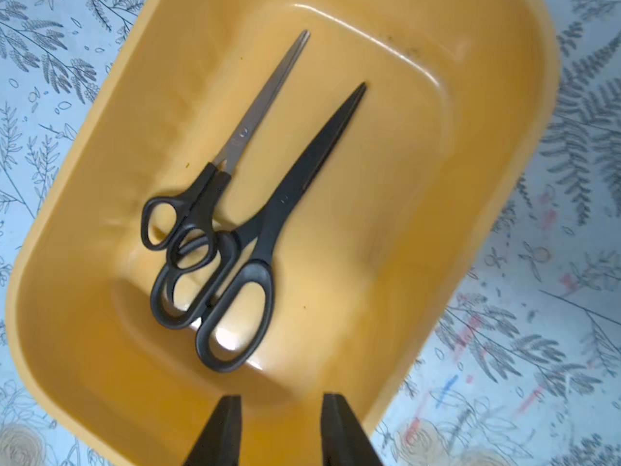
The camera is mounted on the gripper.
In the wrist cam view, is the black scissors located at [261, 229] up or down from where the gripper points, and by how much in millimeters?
up: 2 mm
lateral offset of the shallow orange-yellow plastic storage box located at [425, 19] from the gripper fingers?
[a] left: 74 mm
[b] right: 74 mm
[b]
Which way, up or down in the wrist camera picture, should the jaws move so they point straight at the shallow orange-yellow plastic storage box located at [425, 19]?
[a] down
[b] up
[b]
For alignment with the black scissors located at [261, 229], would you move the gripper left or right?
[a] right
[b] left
[b]
